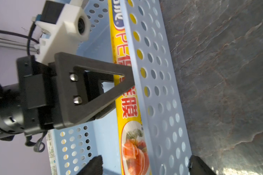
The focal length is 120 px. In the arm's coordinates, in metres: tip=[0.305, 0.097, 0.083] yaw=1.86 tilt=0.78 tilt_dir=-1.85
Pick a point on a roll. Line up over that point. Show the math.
Roll: at (133, 140)
Spot straight below the gripper: (181, 136)
Gap right in the image ≈ -0.020 m
Gap up in the image ≈ 0.011 m, after correcting for the viewing angle (in raw pixels, the point is below the landing spot)
Image right, in the arm's axes = (cos(yaw), sin(yaw)) = (cos(1.86), sin(1.86)) = (-0.285, 0.958)
Image up, in the arm's axes = (-sin(yaw), cos(yaw)) = (-0.958, -0.285)
Move = gap right · image right + gap up · image up = -0.020 · (-0.285, 0.958) + 0.011 · (-0.958, -0.285) = (-0.005, -0.022) m
New position = tip + move = (0.305, 0.097) + (-0.005, -0.022) = (0.300, 0.075) m
Distance to move = √((-0.005)² + (-0.022)²) = 0.023 m
Lined up to begin with (within 0.02 m)? 0.023 ≥ 0.02, so no
